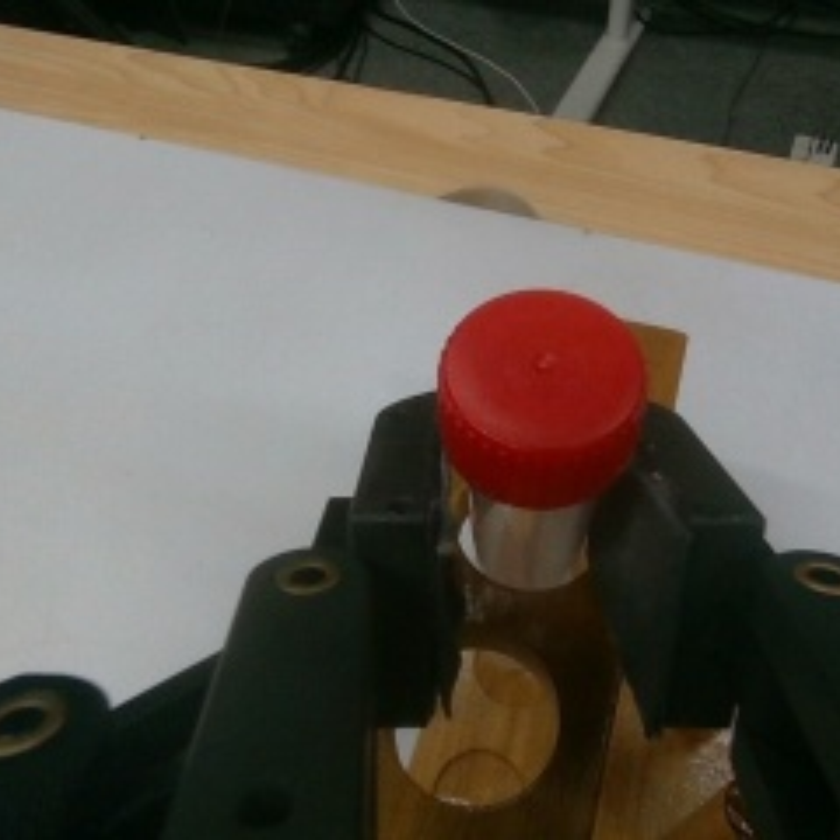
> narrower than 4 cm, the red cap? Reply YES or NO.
YES.
